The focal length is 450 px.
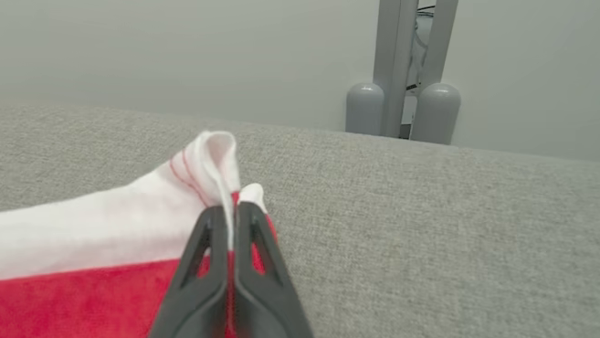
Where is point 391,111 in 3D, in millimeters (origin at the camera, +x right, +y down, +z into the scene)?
(95, -61, 512)

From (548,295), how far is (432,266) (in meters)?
0.033

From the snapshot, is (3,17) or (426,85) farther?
(3,17)

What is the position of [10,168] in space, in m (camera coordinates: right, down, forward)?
(-0.148, 0.000, 0.210)

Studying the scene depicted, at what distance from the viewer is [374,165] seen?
20.5 centimetres

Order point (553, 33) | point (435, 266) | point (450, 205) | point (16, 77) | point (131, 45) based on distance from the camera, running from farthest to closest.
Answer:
point (16, 77)
point (131, 45)
point (553, 33)
point (450, 205)
point (435, 266)

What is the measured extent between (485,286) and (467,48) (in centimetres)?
36.0

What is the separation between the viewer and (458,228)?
0.170 meters

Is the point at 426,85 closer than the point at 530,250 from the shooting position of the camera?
No

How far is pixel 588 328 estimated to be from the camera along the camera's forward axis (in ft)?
0.448

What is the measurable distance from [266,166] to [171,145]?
2.22 inches

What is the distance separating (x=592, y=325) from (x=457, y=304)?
0.114 ft

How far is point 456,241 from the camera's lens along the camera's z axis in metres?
0.165

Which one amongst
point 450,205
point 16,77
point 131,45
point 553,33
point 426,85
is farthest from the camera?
point 16,77

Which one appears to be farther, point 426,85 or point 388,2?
point 426,85

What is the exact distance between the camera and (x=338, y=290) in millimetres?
146

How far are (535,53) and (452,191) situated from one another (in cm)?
32.2

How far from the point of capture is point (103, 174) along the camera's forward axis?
0.204 m

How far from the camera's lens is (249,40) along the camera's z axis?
1.629 feet

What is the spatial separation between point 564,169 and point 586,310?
78 mm

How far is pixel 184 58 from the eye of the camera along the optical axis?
20.97 inches

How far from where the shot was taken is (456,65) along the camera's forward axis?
47.3 centimetres

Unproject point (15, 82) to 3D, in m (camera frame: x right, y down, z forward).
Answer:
(-0.431, -0.133, 0.626)
